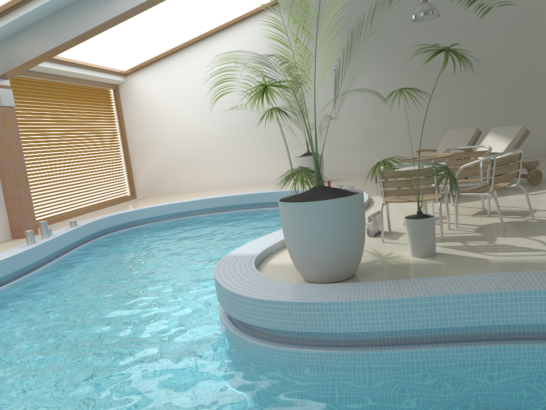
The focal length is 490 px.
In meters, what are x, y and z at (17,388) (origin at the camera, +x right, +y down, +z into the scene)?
(-1.65, 1.18, 3.18)

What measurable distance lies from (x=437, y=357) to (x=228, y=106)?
33.4ft

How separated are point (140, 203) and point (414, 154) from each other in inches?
260

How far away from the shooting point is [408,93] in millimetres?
4251

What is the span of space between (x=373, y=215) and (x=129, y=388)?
2987mm

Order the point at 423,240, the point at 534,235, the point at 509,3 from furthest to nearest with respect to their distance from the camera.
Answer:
the point at 509,3, the point at 534,235, the point at 423,240

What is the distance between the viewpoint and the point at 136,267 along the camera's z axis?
619cm

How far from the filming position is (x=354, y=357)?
3.01 meters

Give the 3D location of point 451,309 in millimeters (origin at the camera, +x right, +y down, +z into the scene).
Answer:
(1066, 620, 2940)

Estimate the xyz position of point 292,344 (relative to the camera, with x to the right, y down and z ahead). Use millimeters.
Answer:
(132, 937, 3308)

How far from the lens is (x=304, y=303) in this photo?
10.3 ft

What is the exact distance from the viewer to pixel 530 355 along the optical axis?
2.77 m

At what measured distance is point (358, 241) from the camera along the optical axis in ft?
11.9

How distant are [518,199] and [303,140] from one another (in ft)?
21.5

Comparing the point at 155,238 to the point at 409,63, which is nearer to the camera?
the point at 155,238

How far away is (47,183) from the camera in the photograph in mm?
10072

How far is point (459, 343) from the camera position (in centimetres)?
301

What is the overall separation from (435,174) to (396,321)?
129cm

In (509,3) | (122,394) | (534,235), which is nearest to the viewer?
(122,394)

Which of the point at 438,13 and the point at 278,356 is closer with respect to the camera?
the point at 278,356

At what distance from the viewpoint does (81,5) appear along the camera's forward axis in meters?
7.41

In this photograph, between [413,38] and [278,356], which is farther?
[413,38]

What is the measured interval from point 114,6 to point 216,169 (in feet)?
18.8
